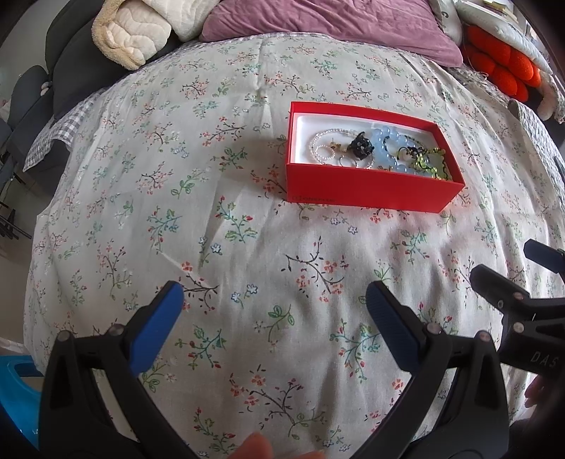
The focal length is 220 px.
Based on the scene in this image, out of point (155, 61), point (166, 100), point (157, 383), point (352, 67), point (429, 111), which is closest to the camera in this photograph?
point (157, 383)

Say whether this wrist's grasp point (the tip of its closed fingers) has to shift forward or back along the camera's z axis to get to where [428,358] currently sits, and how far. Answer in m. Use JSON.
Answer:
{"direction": "back", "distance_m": 0.083}

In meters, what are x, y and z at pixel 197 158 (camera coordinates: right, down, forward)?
(-0.092, -0.078, 0.246)

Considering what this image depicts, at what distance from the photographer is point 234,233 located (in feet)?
0.637

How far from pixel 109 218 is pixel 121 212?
0.079ft

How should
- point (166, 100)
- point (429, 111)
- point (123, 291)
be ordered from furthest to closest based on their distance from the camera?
point (166, 100) → point (429, 111) → point (123, 291)

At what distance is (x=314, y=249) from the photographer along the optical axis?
18.4 cm

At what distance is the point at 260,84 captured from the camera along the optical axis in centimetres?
29.9

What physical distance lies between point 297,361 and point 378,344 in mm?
70

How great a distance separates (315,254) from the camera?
18.3 cm

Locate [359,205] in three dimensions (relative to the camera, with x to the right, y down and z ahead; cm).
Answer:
(8.6, -1.7, 20.3)

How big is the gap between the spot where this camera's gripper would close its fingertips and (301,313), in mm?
54

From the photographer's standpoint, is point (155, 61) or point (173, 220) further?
point (155, 61)

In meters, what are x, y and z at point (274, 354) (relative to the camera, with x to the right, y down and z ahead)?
(0.001, 0.101, 0.145)

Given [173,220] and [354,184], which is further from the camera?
[173,220]

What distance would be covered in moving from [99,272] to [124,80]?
54.8 centimetres

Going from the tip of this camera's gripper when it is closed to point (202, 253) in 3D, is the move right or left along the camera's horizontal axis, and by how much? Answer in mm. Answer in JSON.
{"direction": "left", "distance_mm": 63}

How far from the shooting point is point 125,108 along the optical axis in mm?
343

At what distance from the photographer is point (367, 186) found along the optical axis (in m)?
0.176

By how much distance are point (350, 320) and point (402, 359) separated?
9.8 centimetres

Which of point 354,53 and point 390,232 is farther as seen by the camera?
point 354,53

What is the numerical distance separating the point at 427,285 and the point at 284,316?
135 mm

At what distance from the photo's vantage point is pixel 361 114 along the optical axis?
0.665 ft

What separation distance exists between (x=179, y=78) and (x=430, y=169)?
43.1cm

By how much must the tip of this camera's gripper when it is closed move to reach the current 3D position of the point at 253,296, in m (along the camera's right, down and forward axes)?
(-0.016, 0.026, 0.040)

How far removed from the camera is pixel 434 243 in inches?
6.88

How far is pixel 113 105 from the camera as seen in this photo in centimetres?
35.8
